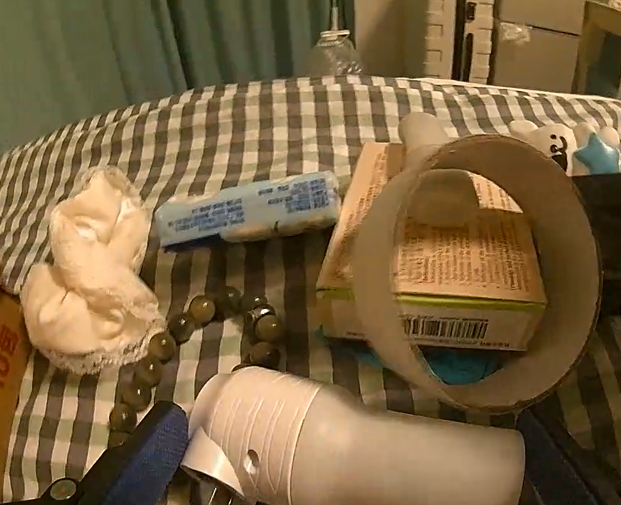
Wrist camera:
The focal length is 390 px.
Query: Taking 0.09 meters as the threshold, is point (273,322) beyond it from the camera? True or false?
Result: True
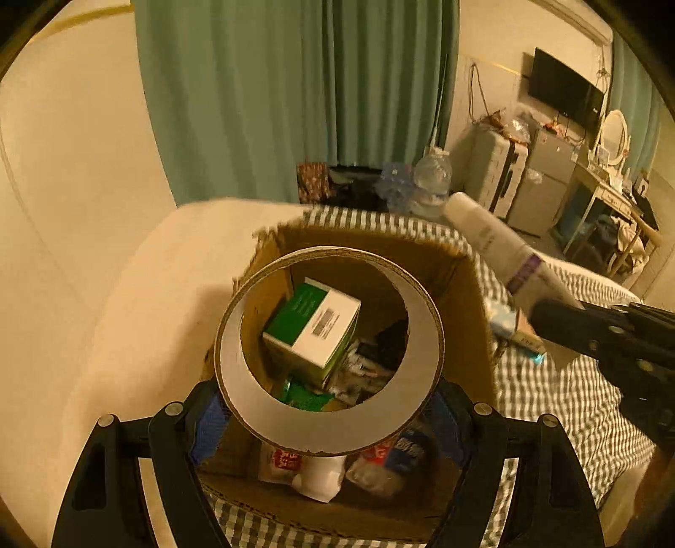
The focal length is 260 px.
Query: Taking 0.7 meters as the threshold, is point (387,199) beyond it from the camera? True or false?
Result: True
